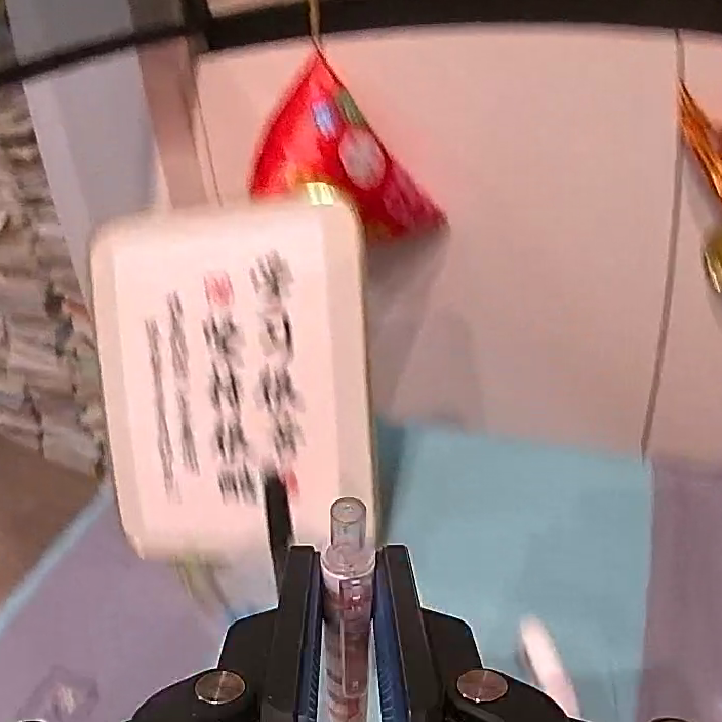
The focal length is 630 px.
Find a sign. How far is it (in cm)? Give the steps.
Location: (227, 318)
Edges: (220, 208), (257, 550)
Span in the image = sqrt((257 - 220)^2 + (550 - 208)^2) = 344 px
Real span ≈ 23.1 cm
Depth = focal length * real span / span in the image = 630 * 23.1 / 344 = 42.3 cm
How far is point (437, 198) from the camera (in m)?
0.612
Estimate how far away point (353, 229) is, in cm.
37.6
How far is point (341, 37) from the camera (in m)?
0.554
